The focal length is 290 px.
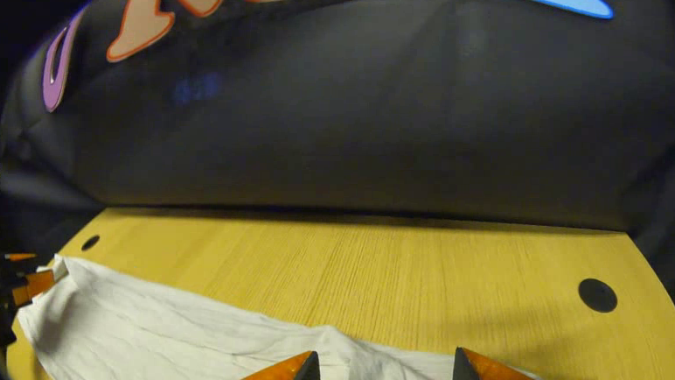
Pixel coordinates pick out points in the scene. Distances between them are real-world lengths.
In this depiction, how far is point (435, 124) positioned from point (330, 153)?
11.8 cm

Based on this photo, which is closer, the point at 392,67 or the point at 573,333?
the point at 573,333

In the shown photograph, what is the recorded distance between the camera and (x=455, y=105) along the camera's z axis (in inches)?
9.98

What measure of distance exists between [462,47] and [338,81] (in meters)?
0.130

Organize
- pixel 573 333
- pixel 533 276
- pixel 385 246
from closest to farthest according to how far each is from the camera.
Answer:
pixel 573 333, pixel 533 276, pixel 385 246

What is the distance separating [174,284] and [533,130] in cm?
43.9

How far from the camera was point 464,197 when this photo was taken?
0.302 m

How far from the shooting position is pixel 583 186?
0.247 m

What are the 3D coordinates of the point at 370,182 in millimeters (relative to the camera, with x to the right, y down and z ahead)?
(37, -10, 321)

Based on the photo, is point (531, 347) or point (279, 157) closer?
point (531, 347)

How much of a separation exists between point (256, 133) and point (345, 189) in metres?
0.133

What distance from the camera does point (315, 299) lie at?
9.33 inches

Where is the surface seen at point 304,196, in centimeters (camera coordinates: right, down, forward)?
(-4.2, 0.9, 35.5)

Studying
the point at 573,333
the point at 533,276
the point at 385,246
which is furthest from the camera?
the point at 385,246

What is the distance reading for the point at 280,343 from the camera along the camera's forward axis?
18.9 cm

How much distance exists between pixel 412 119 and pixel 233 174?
235 millimetres

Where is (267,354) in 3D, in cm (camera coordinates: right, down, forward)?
(-6.1, 14.0, 18.0)

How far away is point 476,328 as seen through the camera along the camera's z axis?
0.593 feet

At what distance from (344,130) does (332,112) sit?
1.04 inches

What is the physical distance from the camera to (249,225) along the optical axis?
368mm

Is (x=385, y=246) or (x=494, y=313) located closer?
(x=494, y=313)

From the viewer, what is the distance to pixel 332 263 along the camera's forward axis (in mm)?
282

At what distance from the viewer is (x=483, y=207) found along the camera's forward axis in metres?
0.303
